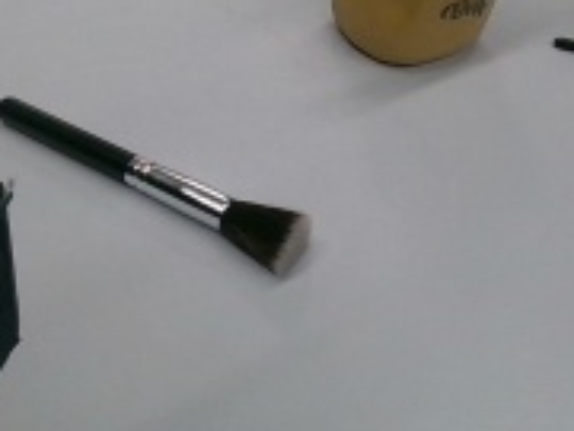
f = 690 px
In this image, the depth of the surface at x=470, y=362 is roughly 23.9 cm.
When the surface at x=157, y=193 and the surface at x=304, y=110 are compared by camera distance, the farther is the surface at x=304, y=110.
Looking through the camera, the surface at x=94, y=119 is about 30.5 cm away.
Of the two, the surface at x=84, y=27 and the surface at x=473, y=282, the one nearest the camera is the surface at x=473, y=282.
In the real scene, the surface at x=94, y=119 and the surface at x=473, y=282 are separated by 17.5 cm, point to point.
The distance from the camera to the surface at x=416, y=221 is 28.2 cm.
